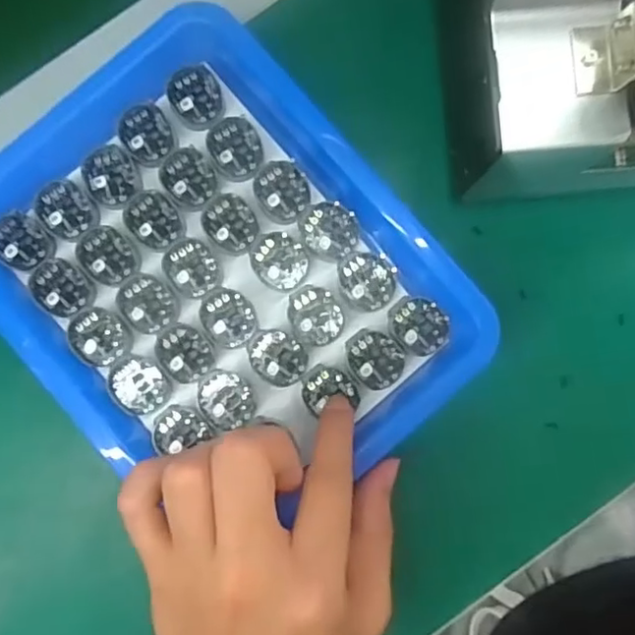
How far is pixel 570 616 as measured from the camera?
36.9 cm

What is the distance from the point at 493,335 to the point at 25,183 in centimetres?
22.6

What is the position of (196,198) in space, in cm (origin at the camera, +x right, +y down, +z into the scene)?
(-5.7, -5.6, 29.9)

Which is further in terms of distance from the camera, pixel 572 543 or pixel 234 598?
pixel 572 543

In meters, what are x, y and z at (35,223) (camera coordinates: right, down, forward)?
(-0.133, -0.044, 0.300)

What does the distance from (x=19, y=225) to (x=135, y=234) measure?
5.5 cm

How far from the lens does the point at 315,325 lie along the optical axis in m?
0.295

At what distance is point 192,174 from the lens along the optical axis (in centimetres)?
29.9

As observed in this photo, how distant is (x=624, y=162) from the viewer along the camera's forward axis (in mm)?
249

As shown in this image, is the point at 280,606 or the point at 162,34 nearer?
the point at 280,606

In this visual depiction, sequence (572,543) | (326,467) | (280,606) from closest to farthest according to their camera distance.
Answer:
(280,606) → (326,467) → (572,543)

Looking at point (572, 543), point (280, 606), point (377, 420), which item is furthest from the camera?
point (572, 543)

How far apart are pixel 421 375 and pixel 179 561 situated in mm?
131

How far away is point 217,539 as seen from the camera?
226 mm

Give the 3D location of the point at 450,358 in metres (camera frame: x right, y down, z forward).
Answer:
(0.061, 0.019, 0.288)

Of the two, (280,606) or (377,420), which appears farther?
(377,420)

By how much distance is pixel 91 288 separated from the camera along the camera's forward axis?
11.73 inches

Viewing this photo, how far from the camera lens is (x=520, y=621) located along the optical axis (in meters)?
0.385

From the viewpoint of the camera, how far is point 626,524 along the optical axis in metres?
0.393

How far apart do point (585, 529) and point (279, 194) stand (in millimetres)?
287

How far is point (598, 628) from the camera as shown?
1.164 ft

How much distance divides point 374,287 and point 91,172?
0.471ft

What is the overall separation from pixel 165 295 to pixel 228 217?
47 mm
